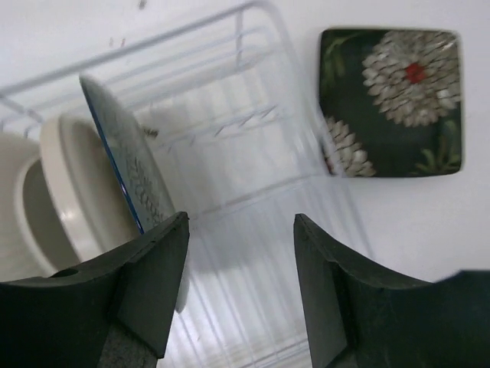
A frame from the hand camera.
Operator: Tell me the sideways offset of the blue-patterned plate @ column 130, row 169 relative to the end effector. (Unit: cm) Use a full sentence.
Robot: The horizontal offset in the image from the tool tip to the blue-patterned plate @ column 130, row 169 is 6.9 centimeters to the left.
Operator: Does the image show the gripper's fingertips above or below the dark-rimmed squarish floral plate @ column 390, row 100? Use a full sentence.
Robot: The gripper's fingertips appear below the dark-rimmed squarish floral plate @ column 390, row 100 in the image.
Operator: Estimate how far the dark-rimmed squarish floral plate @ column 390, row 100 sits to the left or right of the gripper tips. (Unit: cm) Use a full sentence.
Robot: The left/right displacement of the dark-rimmed squarish floral plate @ column 390, row 100 relative to the tool tip is 19.2 centimeters to the right.
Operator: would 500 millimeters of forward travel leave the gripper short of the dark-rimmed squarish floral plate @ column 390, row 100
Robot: no
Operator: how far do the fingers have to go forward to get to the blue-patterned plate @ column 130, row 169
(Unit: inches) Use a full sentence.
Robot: The blue-patterned plate @ column 130, row 169 lies ahead of the gripper tips, along the gripper axis, by 1.7 inches.
